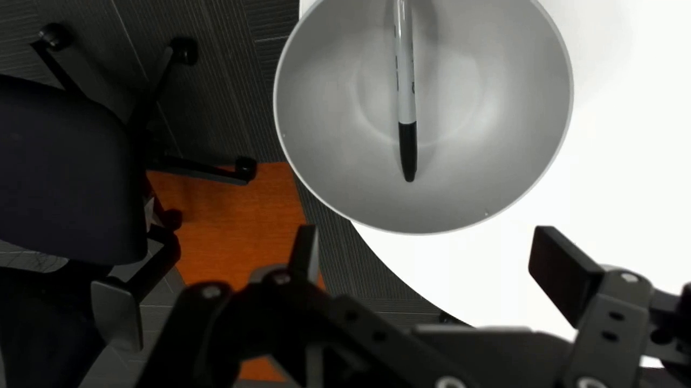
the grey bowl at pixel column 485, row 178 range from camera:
11 inches
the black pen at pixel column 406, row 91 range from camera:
11 inches
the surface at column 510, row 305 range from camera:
17 inches
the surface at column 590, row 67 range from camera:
11 inches
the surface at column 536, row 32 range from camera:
9 inches
